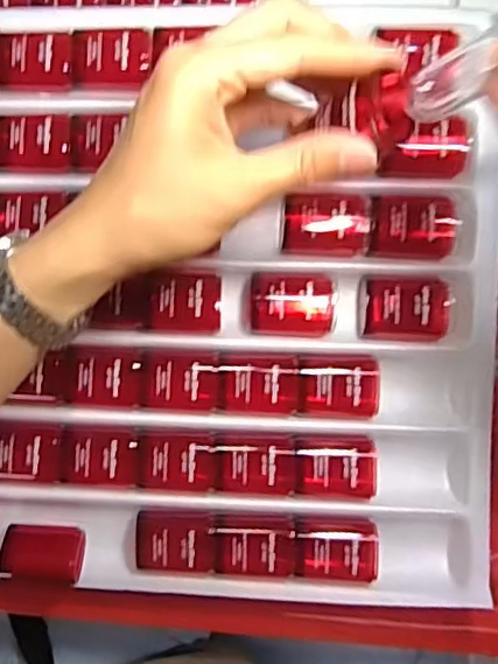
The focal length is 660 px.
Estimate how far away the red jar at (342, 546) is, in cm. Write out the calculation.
Edges: (296, 551), (378, 551)
Real span ≈ 4.3 cm
Span in pixels = 378 - 296 = 82 px
Depth = focal length · real span / span in pixels = 660 · 4.3 / 82 = 34.6 cm
